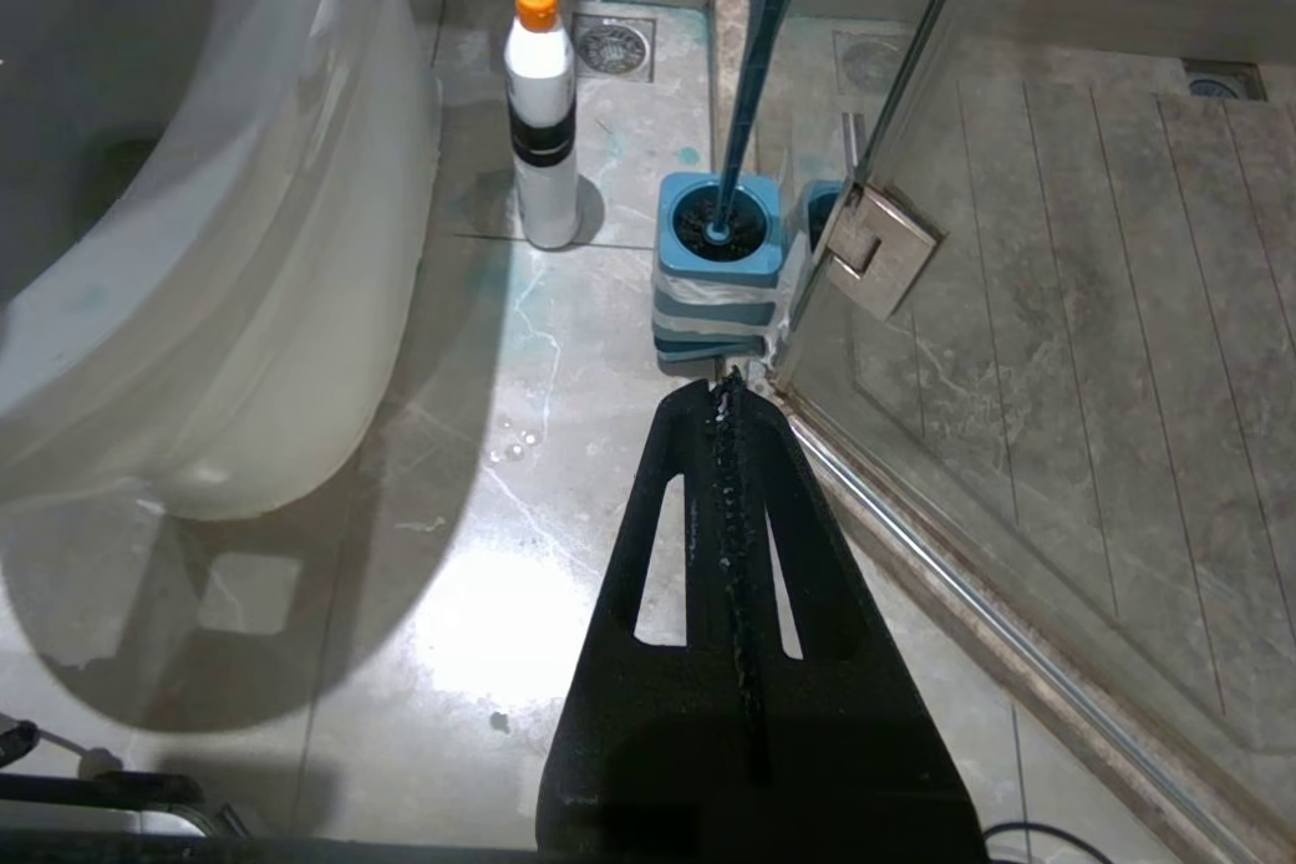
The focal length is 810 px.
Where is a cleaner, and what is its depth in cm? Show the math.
Pixel: (540, 120)
Edge pixels: (509, 125), (575, 123)
Span in pixels = √((575 − 509)² + (125 − 123)²) = 66 px
Physical span ≈ 5.6 cm
Distance from the camera = focal length × physical span ÷ span in pixels = 810 × 5.6 ÷ 66 = 68.7 cm
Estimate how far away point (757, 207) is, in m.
0.662
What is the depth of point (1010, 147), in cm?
41.7
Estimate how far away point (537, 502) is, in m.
0.733
